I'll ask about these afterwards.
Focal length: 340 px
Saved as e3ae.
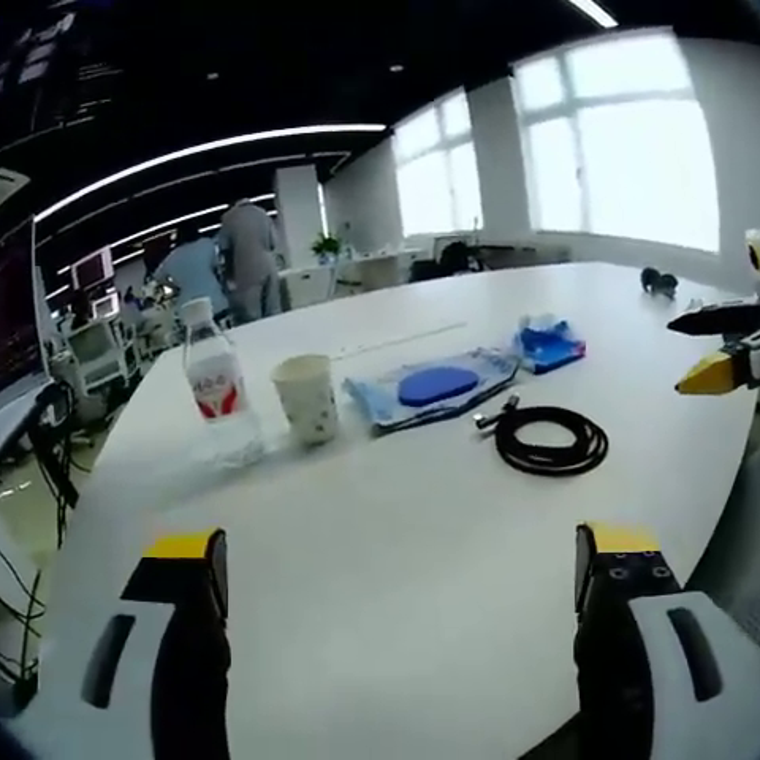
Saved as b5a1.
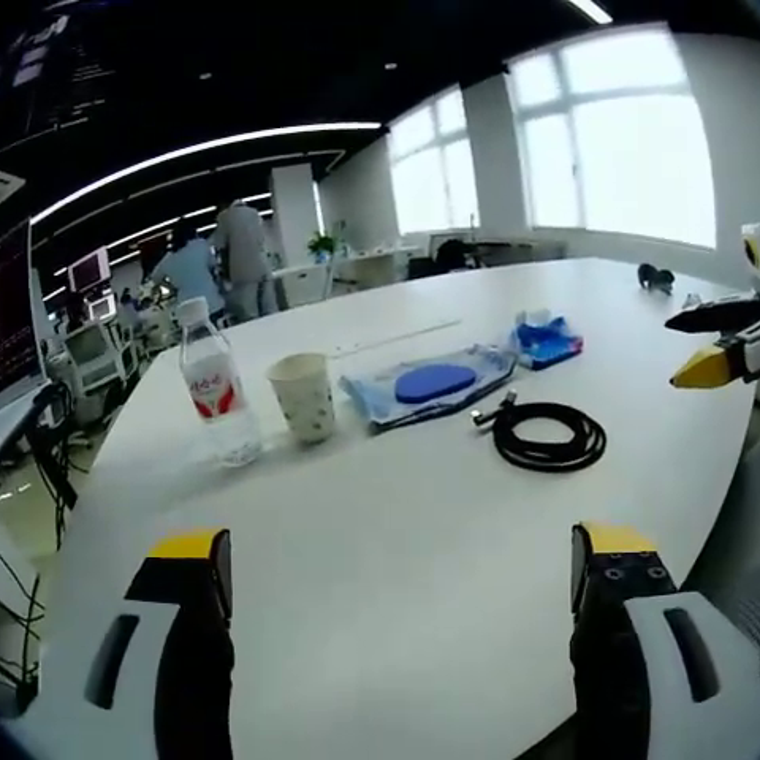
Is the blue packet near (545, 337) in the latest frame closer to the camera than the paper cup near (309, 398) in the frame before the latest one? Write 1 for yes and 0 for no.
0

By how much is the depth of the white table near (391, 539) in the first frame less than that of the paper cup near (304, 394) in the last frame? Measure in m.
0.091 m

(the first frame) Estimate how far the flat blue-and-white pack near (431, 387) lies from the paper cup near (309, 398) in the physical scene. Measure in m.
Approx. 0.158 m

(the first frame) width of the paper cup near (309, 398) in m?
Approx. 0.055 m

